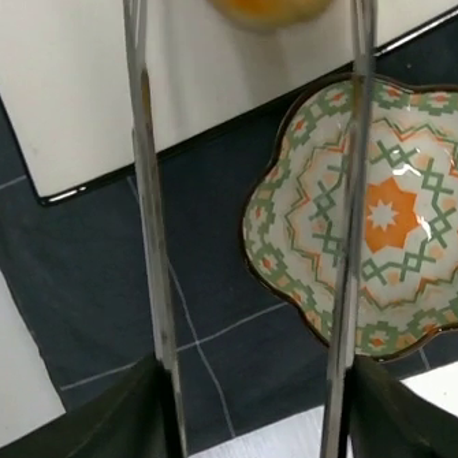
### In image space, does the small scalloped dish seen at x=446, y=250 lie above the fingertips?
Yes.

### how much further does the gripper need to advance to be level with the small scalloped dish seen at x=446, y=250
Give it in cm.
To be level with the small scalloped dish seen at x=446, y=250, the gripper must still advance 6.6cm.

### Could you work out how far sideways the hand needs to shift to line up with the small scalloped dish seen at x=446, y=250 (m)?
Measured left/right from the fingertips, the small scalloped dish seen at x=446, y=250 sits 0.073m to the right.

